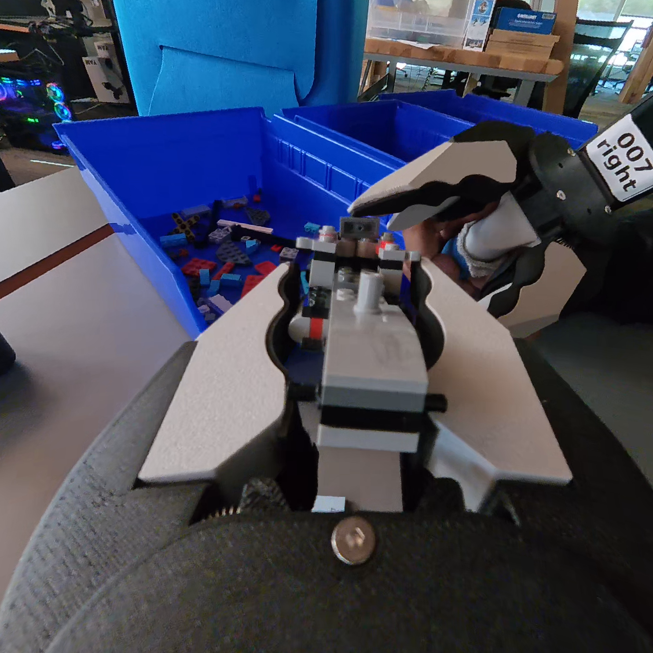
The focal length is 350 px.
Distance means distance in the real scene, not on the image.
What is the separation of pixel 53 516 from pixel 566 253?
203 mm

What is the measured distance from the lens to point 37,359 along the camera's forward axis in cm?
26.5

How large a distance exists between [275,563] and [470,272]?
0.211m

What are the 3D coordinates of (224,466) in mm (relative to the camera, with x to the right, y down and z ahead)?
(-18, 25, 68)

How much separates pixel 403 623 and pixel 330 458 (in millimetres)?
179

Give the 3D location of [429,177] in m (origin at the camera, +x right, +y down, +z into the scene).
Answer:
(0.045, -0.065, 0.145)

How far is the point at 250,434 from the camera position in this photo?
0.236 feet

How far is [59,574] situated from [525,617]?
0.207 feet

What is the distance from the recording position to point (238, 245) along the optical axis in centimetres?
38.0

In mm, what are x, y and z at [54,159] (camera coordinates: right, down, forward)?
(-1972, -1244, 2685)

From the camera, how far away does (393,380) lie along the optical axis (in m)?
0.066

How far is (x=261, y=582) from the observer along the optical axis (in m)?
0.050

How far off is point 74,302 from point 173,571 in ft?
1.055

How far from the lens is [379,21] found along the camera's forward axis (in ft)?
4.205

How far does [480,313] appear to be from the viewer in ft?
0.322

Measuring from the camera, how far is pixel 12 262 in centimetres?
34.6

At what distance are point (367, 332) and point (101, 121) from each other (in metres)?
0.392

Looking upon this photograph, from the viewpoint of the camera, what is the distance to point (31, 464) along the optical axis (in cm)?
21.3
